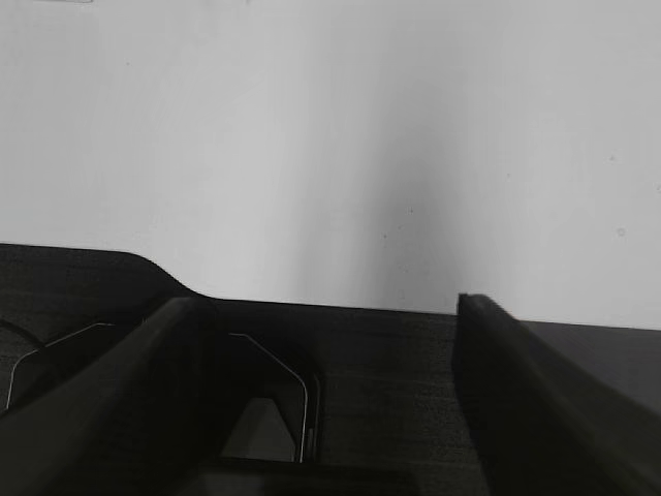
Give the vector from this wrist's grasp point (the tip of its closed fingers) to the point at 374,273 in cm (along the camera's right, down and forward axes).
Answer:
(2.7, 0.2, 19.1)

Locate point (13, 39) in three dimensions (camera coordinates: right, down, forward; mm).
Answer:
(-206, -122, 329)

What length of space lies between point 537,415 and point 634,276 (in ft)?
0.902

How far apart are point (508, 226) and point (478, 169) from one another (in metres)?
0.040

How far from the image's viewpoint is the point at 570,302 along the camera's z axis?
0.309 metres

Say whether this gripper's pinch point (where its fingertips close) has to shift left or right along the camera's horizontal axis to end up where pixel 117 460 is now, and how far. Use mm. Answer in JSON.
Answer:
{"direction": "left", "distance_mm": 32}

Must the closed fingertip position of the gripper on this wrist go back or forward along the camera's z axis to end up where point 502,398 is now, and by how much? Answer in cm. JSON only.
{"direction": "back", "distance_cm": 2.7}

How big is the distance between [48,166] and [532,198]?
0.303 meters

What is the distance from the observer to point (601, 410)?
7.4 centimetres

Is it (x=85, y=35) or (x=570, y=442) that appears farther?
(x=85, y=35)

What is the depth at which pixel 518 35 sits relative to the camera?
32.3cm

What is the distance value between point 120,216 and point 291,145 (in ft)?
0.380

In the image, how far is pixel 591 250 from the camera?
31.1 centimetres

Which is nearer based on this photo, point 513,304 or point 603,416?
point 603,416

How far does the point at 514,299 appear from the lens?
1.016ft

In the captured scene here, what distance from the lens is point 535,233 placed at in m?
0.313

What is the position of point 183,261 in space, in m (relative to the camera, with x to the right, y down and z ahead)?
(-0.093, 0.020, 0.315)

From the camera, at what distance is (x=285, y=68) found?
0.324 meters

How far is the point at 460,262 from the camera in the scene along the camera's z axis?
1.024 ft

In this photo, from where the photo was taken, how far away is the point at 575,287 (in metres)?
0.310

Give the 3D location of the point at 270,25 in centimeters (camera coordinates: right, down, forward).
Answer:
(-4.0, -13.1, 32.7)

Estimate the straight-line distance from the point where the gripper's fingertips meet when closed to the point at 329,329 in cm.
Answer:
23.1

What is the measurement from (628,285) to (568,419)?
0.914ft

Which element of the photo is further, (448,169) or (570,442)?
(448,169)
